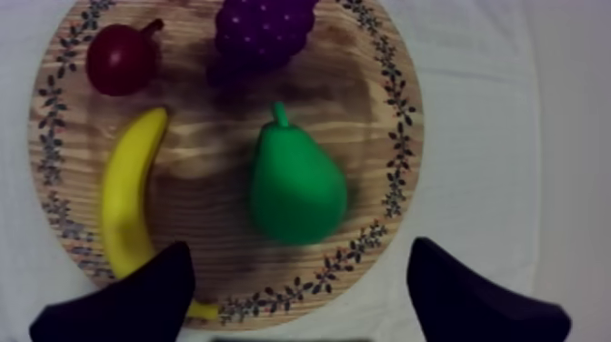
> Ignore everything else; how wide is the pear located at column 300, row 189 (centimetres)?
5.6
